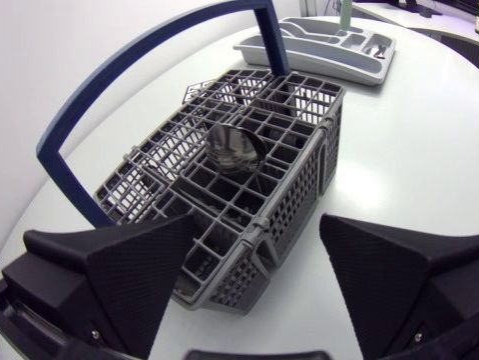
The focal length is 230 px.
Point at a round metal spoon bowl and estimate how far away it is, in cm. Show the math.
Position in the image: (235, 149)
Opposite edges: (208, 142), (263, 160)
Span in pixels = sqrt((263 - 208)^2 + (160 - 142)^2) = 58 px
Actual span ≈ 3.7 cm
Distance from the camera = focal length * actual span / span in pixels = 230 * 3.7 / 58 = 14.7 cm
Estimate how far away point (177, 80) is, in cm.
57.5
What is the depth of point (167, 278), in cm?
7.4
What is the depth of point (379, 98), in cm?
36.1
